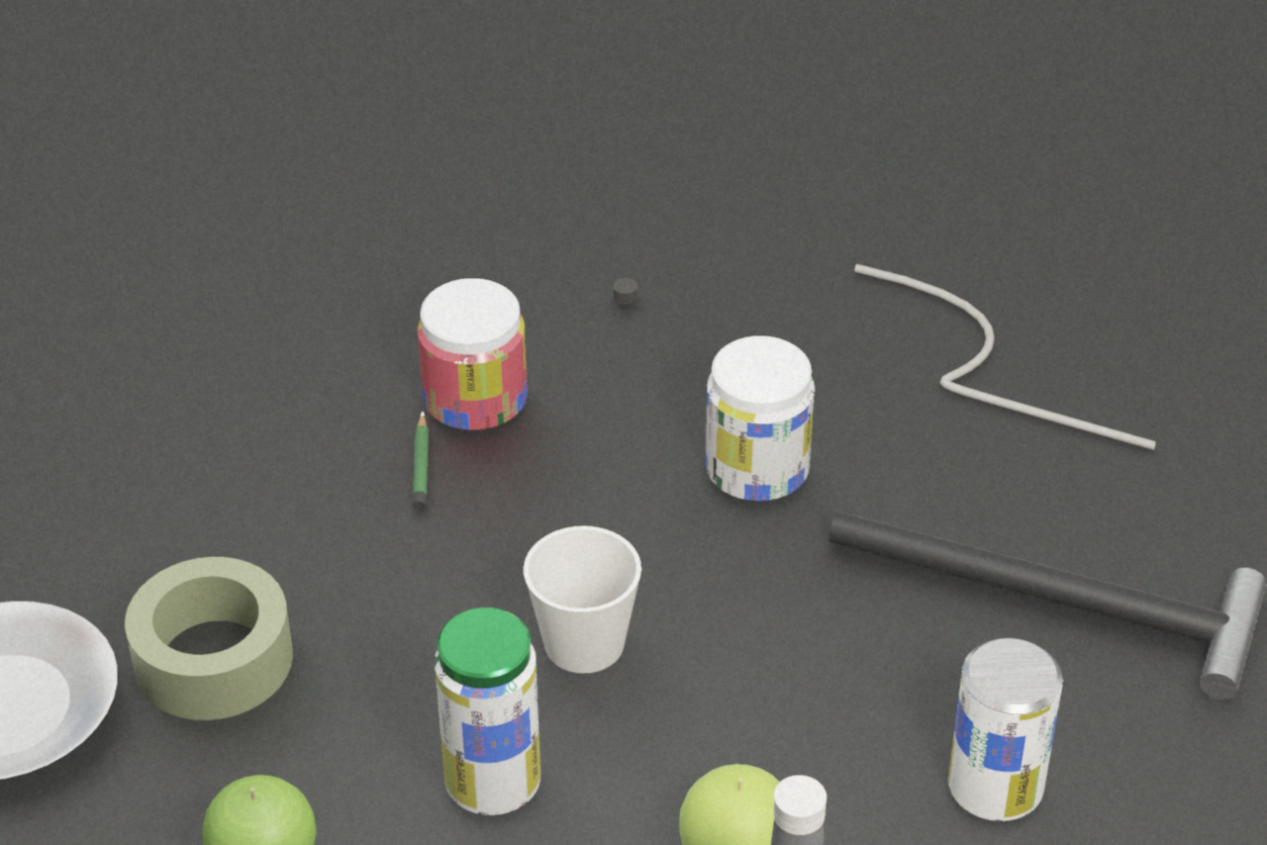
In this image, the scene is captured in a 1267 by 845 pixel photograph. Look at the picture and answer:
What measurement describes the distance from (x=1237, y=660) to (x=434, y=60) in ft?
3.247

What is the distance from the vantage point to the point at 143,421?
2044mm

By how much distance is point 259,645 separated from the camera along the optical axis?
1.805 m

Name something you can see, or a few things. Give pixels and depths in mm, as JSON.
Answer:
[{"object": "jar", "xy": [488, 710], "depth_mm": 1673}]

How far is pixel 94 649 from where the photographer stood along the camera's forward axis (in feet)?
6.046

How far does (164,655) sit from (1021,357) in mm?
747

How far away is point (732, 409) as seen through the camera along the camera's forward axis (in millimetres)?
1917

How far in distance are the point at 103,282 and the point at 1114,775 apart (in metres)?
0.951

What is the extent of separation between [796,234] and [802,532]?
360 millimetres

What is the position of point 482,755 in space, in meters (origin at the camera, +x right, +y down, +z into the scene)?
(-0.101, 0.223, 1.705)

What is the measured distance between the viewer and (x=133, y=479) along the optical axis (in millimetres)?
1995

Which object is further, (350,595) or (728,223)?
(728,223)

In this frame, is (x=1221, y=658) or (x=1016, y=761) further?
(x=1221, y=658)

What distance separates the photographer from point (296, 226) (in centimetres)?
222.3

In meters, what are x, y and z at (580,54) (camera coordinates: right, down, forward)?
(-0.050, -0.347, 2.408)

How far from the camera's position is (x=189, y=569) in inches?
73.20

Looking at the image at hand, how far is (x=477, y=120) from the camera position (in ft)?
7.657

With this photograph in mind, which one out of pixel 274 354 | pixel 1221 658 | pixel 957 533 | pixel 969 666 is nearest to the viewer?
pixel 969 666
